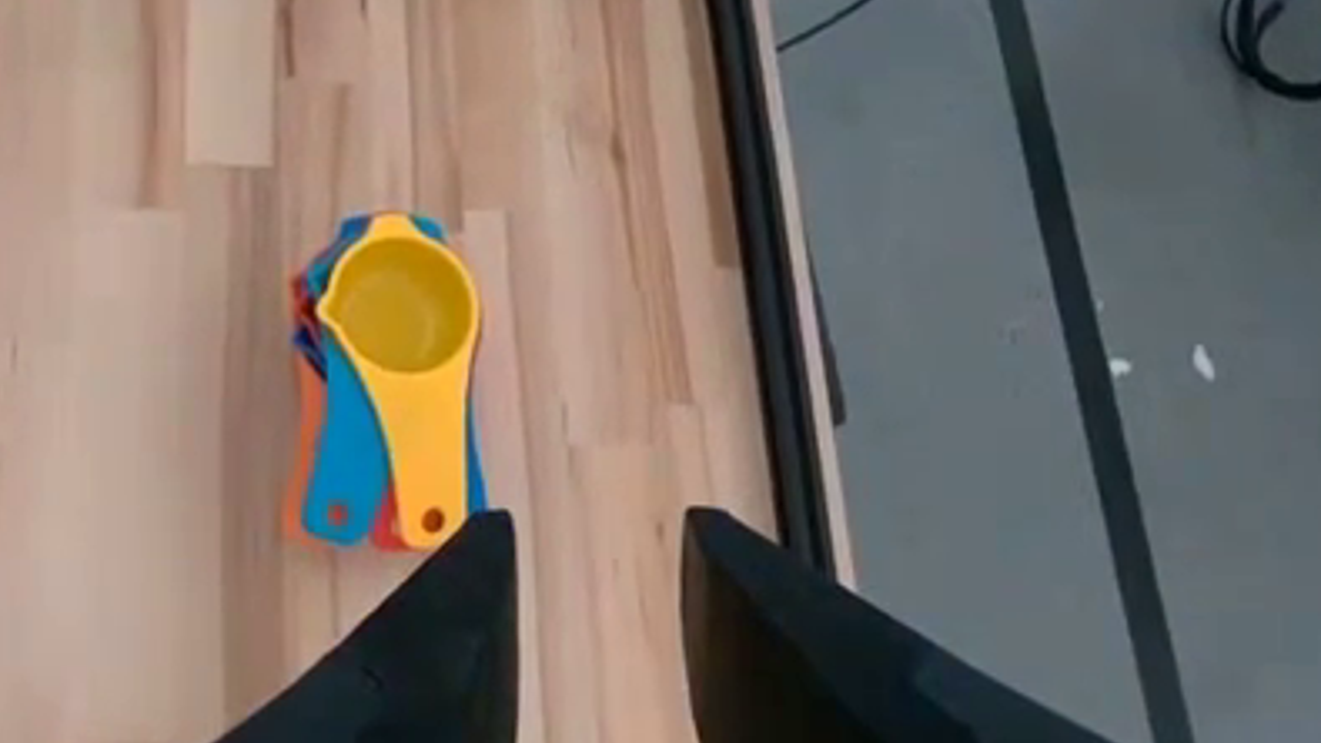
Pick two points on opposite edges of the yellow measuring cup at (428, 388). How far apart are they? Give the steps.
Real size ≈ 12.3 cm
Opposite edges: (368, 224), (467, 491)
Apparent size = √((467 - 368)² + (491 - 224)²) = 285 px
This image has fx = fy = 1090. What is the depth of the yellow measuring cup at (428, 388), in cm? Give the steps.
Distance from the camera = focal length × real size / apparent size = 1090 × 12.3 / 285 = 47.0 cm
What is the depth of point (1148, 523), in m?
1.655
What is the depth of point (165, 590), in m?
0.473
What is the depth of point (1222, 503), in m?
1.701
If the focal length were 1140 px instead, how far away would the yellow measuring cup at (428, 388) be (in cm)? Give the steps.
Distance from the camera = focal length × real size / apparent size = 1140 × 12.3 / 285 = 49.2 cm
